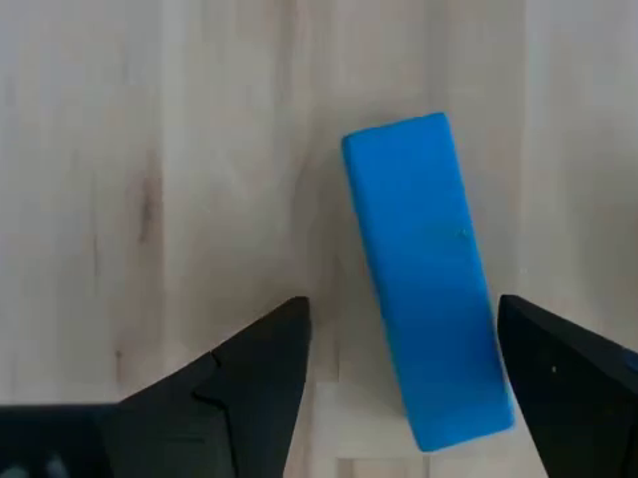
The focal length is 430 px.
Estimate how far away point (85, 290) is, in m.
0.109
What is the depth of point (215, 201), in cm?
11.0
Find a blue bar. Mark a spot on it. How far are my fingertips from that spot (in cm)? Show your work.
Where the fingertips would meet: pixel (409, 314), depth: about 10.9 cm
Blue bar: pixel (428, 278), depth: about 9.9 cm
Ahead = object depth - fingertip depth = 9.9 - 10.9 = -1.0 cm
Right of the fingertips: about 0.3 cm
Down from the fingertips: about -1.0 cm
Distance = sqrt(ahead^2 + right^2 + down^2) = sqrt((-1.0)^2 + 0.3^2 + (-1.0)^2) = 1.4 cm
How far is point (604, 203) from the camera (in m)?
0.119
